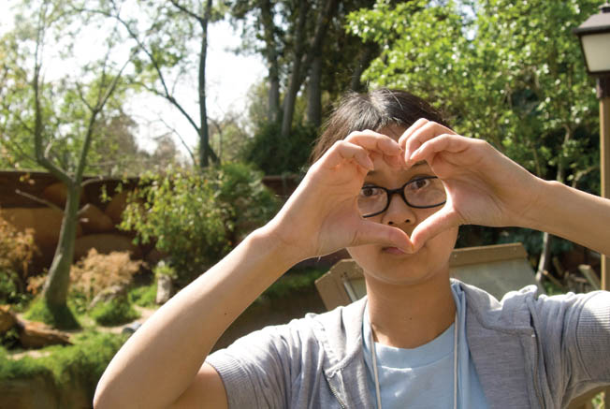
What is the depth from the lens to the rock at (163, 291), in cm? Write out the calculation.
Edge pixels: (162, 274), (160, 305)
Real span parallel to the image plane ≈ 38.4 cm
Span in pixels = √((162 - 160)² + (305 - 274)²) = 31 px
Focal length ≈ 570 px
Distance from the camera = focal length × real span / span in pixels = 570 × 38.4 / 31 = 706.1 cm
